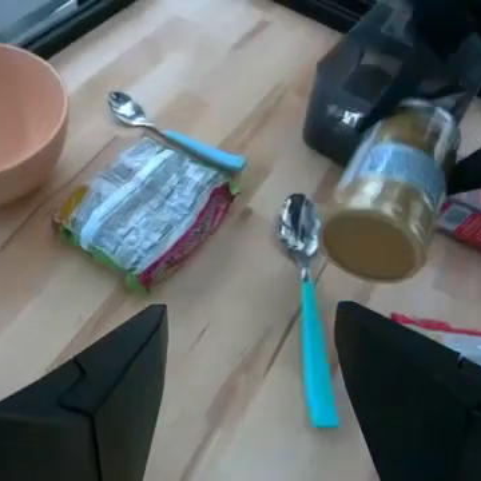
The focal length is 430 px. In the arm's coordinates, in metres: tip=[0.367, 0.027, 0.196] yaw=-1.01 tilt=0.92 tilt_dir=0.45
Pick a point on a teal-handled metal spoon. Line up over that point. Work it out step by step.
Teal-handled metal spoon: at (306, 321)
Where the gripper would land: (186, 440)
Offset right in the image ≈ 0.089 m
Offset up in the image ≈ 0.083 m
Image right, in the arm's axes = (cos(yaw), sin(yaw)) = (cos(-1.01), sin(-1.01)) = (0.532, -0.847)
Image up, in the arm's axes = (-sin(yaw), cos(yaw)) = (0.847, 0.532)
Move = offset right × image right + offset up × image up = 0.089 × (0.532, -0.847) + 0.083 × (0.847, 0.532) = (0.118, -0.031) m
New position = tip + move = (0.367, 0.027) + (0.118, -0.031) = (0.485, -0.004) m
Length of the move = √(0.118² + (-0.031)²) = 0.122 m
Lined up already (within 0.02 m)? 0.122 ≥ 0.02, so no
